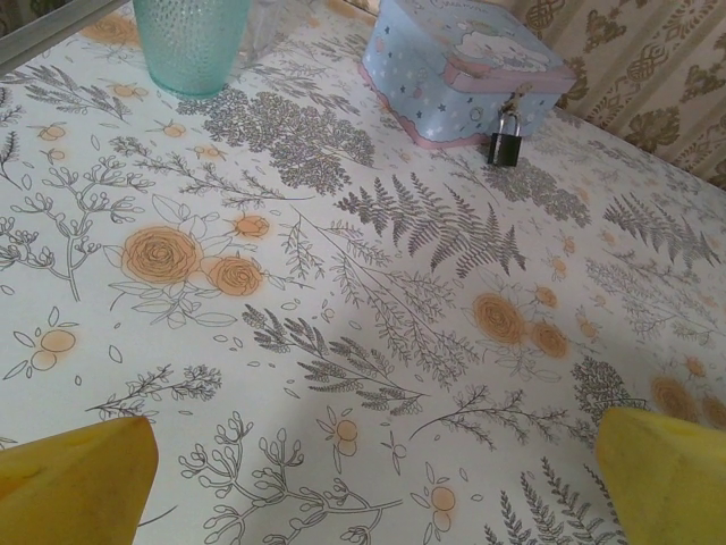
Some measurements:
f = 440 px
A cursor meant for the cup seen at x=190, y=36 was placed on the padlock seen at x=505, y=147 by mistake. Which direction, as seen in this photo, corrects it: left or right?

Left.

Would a gripper nudging the cup seen at x=190, y=36 straight to the image's closest side edge push it left or right?

Left.

Suppose we store range-from-camera for the padlock seen at x=505, y=147 and the cup seen at x=190, y=36. Which gets the maximum of the two ranges, the padlock seen at x=505, y=147 or the cup seen at x=190, y=36?

The padlock.

If they were matching objects, which would take up more pixels in this wrist-camera shot, the padlock seen at x=505, y=147 or the cup seen at x=190, y=36?

The cup.

Does the left half of the photo contain less or more of the padlock seen at x=505, y=147 than the right half?

Less.

